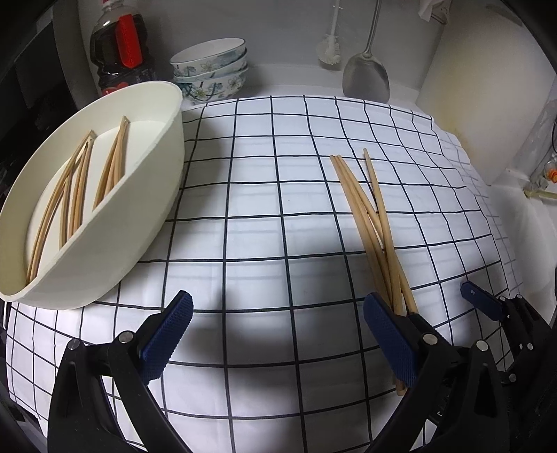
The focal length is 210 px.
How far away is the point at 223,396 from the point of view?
10.7cm

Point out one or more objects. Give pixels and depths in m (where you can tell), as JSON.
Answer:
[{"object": "dark bottle", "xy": [118, 52]}, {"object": "cream oval dish", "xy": [153, 181], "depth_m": 0.119}, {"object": "metal spatula", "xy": [366, 76], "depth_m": 0.257}, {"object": "white cutting board", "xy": [487, 93]}, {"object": "checked cloth", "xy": [264, 216], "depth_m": 0.181}, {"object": "brush", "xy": [331, 45]}]

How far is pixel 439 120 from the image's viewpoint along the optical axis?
0.322m

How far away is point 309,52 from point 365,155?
256 mm

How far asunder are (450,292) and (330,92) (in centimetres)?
38.4

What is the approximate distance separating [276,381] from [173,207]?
0.166 meters

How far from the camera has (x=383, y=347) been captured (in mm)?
79

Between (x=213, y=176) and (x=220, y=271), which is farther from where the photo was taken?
(x=213, y=176)

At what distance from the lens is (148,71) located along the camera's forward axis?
213 mm

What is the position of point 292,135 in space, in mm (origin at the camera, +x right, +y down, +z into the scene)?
(17, -118, 242)

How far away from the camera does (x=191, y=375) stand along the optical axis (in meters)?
0.112

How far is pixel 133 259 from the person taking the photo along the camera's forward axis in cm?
13.4

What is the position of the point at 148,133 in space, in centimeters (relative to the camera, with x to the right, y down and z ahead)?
(-15.9, -12.2, 20.7)

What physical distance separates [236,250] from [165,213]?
2.63 inches

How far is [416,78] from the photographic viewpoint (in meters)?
0.322

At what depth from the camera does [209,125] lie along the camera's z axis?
0.238 m

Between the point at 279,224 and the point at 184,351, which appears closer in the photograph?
the point at 184,351
